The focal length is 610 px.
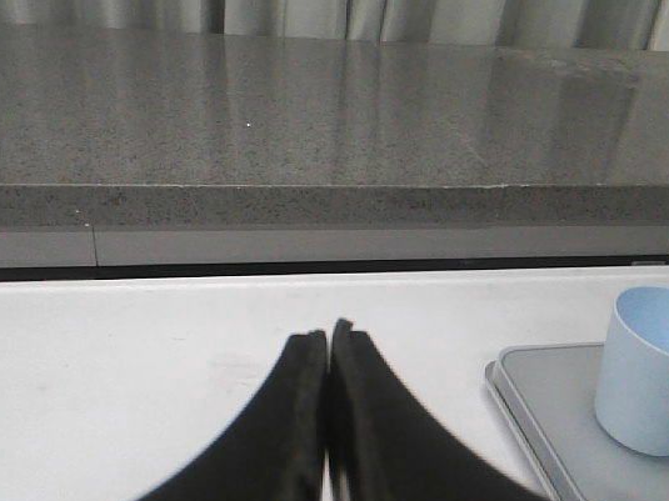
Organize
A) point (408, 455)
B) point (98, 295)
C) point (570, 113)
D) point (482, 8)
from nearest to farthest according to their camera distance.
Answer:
point (408, 455) → point (98, 295) → point (570, 113) → point (482, 8)

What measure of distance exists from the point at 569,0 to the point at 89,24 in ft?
2.88

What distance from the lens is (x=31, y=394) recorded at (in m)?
0.44

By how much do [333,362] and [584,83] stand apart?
0.95 metres

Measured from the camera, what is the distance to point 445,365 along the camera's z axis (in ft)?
1.63

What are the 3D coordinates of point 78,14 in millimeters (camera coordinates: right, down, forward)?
(-444, -409, 1052)

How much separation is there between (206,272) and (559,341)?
0.33 meters

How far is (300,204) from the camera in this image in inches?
21.66

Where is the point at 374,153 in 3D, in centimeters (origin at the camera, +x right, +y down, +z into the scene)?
(4.1, -10.0, 62.2)

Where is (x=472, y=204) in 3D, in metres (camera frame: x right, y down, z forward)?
(0.129, -0.044, 0.578)

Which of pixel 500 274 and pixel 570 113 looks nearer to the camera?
pixel 500 274

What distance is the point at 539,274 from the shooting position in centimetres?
62.9

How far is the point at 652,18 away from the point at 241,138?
3.119 ft

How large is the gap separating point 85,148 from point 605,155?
535 millimetres

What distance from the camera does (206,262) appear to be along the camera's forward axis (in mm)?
580

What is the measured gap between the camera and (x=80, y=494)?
14.68 inches

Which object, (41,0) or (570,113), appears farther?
(41,0)

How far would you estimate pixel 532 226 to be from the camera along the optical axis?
0.62m

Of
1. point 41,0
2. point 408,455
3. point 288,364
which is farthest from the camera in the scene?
point 41,0

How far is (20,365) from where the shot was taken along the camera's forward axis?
0.46 m

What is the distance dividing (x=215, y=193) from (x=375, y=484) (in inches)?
18.86

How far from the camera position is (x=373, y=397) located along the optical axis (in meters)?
0.09

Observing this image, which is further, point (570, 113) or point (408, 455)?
point (570, 113)
